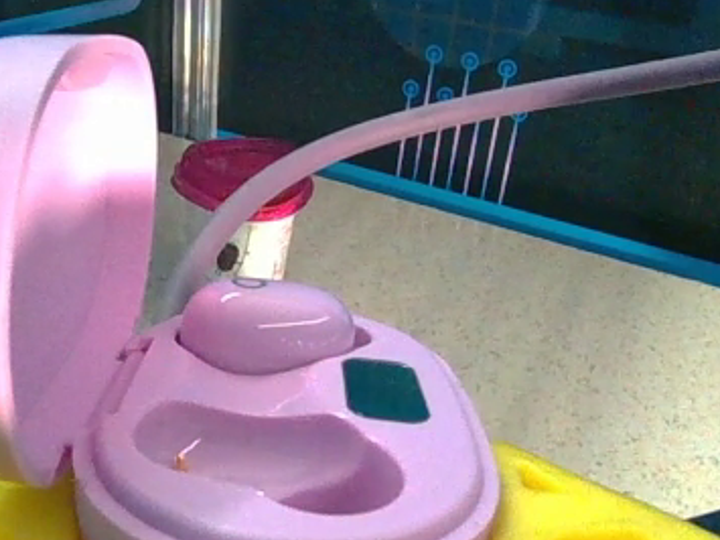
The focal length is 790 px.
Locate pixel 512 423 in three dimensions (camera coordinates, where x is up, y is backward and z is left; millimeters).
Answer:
(-92, -502, -91)

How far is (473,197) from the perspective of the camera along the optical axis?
32.14 inches

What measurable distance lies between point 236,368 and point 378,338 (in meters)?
0.019

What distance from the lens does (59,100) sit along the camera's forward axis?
0.084 m

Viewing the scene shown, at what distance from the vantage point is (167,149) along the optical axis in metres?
0.825

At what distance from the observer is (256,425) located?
7.6 centimetres

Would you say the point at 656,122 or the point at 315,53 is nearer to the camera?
the point at 656,122

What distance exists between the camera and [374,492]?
71 mm

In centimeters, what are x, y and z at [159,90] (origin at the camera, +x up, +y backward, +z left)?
(20.1, -85.7, 22.5)

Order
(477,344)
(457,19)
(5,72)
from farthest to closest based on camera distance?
(457,19) > (477,344) > (5,72)

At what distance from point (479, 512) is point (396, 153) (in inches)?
30.53

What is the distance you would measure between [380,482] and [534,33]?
711 millimetres

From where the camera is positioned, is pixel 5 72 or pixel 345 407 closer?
pixel 5 72

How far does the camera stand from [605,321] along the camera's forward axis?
2.029ft

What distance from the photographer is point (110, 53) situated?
0.081 meters

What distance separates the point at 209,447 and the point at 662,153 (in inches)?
28.25

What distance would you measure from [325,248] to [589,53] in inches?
11.56

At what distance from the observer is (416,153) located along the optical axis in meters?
0.822

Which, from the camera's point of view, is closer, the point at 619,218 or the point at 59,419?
the point at 59,419

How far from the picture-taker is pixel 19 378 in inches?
2.80

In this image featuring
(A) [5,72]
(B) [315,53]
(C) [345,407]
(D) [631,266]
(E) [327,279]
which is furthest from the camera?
(B) [315,53]

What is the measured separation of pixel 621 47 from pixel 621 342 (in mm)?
269

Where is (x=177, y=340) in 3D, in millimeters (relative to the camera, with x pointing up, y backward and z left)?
(-8, -92, 21)
